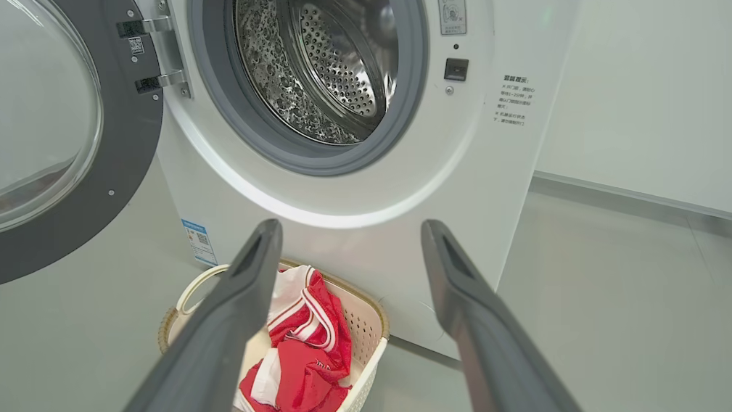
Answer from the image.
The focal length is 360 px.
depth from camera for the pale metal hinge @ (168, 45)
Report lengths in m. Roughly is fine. Estimated at 0.47 m.
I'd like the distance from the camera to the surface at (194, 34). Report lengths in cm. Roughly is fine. Roughly 46 cm from the viewpoint.
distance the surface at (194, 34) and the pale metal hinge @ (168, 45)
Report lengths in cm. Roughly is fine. It comes to 4 cm.
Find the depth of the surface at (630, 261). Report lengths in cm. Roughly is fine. Estimated at 81 cm.
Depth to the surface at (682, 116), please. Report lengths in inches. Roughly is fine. Somewhere near 31 in.
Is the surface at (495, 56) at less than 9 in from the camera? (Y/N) N
